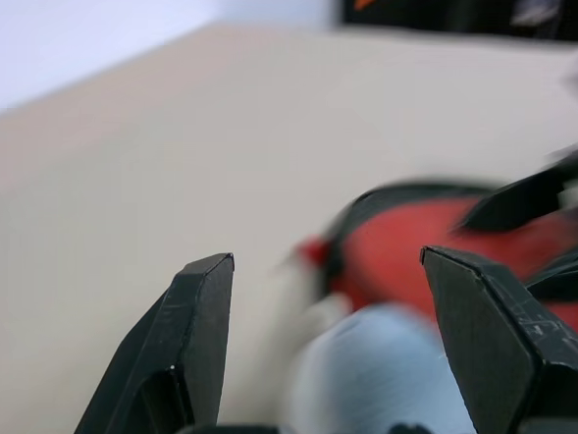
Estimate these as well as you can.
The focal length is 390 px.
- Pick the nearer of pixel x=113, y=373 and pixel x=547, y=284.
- Pixel x=113, y=373, I think.
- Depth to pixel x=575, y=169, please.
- Close to 0.211 m.
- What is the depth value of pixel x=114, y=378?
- I'd estimate 0.060 m.
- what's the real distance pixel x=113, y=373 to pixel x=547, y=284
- My estimate is 0.169 m.
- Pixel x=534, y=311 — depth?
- Somewhere near 0.068 m.
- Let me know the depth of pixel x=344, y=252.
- Close to 0.228 m.
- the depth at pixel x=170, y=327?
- 0.067 m or so.
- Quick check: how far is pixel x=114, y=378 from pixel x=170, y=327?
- I'd say 0.012 m.
